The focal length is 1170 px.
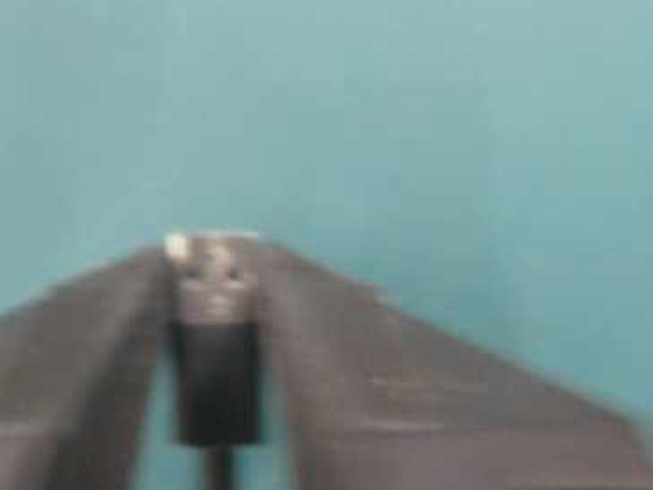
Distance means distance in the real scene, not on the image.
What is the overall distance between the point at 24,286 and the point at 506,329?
7.6cm

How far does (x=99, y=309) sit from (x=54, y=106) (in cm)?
7.0

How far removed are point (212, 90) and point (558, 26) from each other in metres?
0.06

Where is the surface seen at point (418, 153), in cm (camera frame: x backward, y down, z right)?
(-19.1, -1.5, 1.5)

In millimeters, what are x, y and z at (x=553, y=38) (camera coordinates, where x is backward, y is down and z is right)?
(-196, -34, 37)

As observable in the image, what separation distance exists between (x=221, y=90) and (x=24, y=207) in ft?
0.12

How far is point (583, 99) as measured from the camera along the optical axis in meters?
0.20

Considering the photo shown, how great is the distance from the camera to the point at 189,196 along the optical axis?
0.18 meters

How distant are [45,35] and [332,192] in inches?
2.03

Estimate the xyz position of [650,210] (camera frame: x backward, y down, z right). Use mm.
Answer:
(-194, -5, 52)

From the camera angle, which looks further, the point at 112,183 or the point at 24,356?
the point at 112,183

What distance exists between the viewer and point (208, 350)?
15.6 cm

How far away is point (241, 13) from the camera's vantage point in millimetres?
188

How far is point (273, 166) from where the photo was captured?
0.18 metres

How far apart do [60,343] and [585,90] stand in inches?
4.61

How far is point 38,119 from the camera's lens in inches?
7.00

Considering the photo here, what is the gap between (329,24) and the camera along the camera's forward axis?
191mm

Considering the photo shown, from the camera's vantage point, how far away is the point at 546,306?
0.19 metres

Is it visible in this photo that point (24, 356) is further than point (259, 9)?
No

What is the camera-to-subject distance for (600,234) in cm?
19.2
